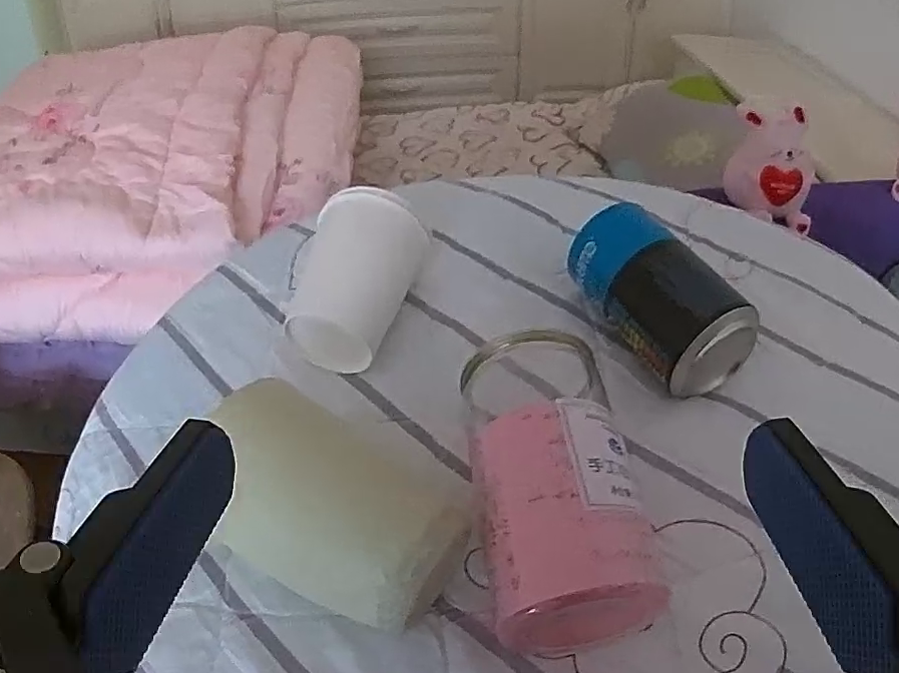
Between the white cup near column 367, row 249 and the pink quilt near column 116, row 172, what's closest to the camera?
Between the pink quilt near column 116, row 172 and the white cup near column 367, row 249, the nearer to the camera turns out to be the white cup.
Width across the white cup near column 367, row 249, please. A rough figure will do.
The white cup near column 367, row 249 measures 6 centimeters across.
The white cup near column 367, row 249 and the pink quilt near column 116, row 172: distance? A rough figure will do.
The white cup near column 367, row 249 and the pink quilt near column 116, row 172 are 74 centimeters apart.
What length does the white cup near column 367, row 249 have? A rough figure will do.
The length of the white cup near column 367, row 249 is about 11 centimeters.
